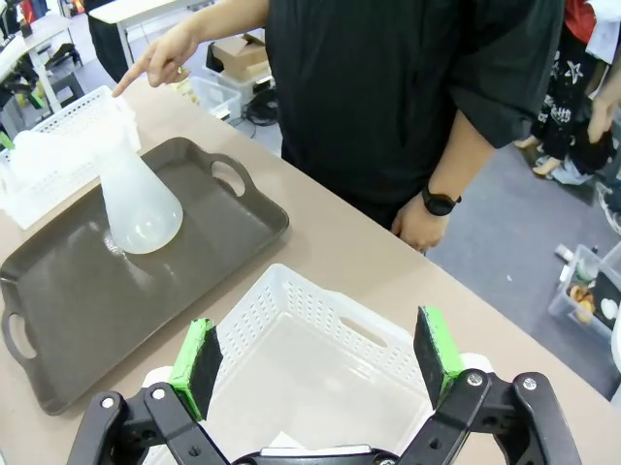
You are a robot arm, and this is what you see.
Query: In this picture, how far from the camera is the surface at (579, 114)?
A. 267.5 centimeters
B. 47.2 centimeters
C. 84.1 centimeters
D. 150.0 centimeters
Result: D.
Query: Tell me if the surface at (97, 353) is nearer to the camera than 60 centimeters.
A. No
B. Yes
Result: B.
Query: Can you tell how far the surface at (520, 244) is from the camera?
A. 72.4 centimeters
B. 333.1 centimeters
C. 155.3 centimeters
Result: C.
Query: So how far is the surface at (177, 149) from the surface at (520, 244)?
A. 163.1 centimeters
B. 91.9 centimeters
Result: A.
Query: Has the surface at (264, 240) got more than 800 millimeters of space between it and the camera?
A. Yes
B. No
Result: B.
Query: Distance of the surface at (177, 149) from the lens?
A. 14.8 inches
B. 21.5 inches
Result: B.
